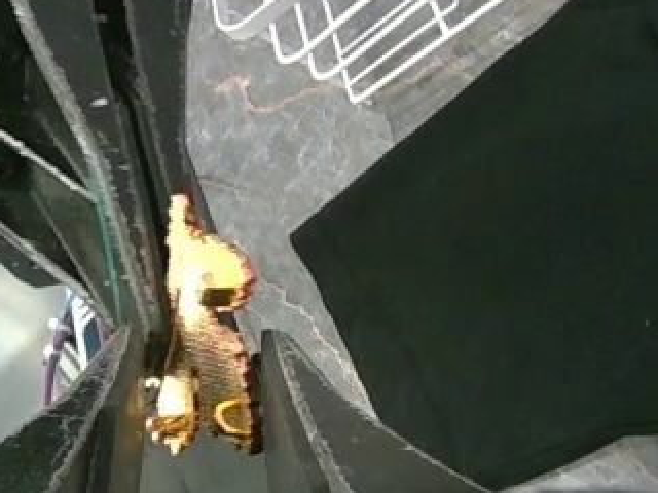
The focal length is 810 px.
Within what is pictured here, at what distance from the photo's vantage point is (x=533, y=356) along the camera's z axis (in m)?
0.348

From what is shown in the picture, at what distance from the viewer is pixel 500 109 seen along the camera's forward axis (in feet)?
1.360

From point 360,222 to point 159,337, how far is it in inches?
11.50

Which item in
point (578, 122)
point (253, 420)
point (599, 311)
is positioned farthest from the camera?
point (578, 122)

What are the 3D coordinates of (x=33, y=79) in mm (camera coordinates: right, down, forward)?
(-68, -39, 179)

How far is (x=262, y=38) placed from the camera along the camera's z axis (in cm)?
58.3

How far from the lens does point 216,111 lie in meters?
0.582

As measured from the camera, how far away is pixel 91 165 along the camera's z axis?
0.155m

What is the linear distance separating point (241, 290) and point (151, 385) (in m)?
0.035

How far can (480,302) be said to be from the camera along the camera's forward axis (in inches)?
14.74

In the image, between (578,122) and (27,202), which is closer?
(27,202)

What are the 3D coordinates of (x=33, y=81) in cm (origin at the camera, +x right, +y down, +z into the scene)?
(-6.8, -3.9, 17.9)

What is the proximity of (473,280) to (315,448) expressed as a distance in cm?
29.9

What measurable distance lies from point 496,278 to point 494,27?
0.151m

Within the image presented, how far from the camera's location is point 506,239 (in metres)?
0.380

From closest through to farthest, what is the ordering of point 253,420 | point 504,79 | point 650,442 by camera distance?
point 253,420 → point 650,442 → point 504,79

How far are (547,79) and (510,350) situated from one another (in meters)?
0.138

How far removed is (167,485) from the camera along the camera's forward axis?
44.4 centimetres

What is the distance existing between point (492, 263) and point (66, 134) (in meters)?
0.250

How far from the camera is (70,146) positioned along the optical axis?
0.166m

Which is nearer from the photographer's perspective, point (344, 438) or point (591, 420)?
point (344, 438)

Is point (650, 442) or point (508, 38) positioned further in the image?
point (508, 38)

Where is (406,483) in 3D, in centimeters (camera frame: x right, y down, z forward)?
(0.7, 2.3, 8.0)
